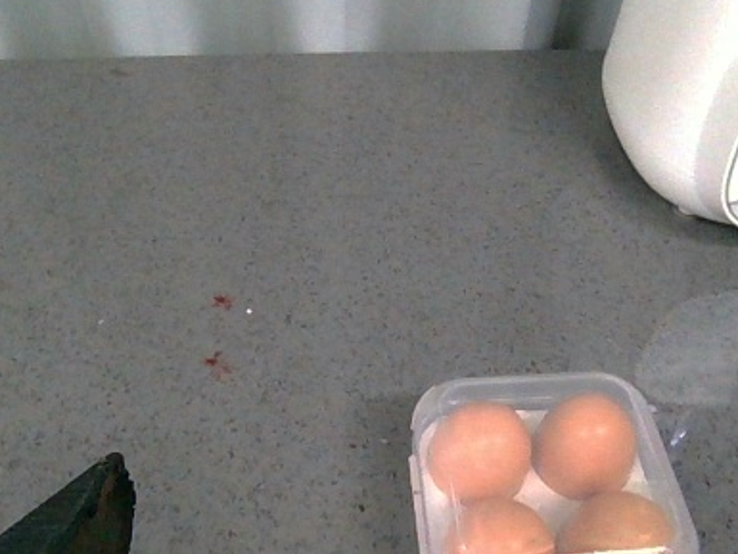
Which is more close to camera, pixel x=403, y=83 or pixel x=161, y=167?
Pixel x=161, y=167
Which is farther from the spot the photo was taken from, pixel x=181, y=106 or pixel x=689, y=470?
Pixel x=181, y=106
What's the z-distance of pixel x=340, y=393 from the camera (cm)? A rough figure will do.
About 39 centimetres
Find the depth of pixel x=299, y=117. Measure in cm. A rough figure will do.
About 58 centimetres
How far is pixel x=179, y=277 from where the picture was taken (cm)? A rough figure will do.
About 45 centimetres
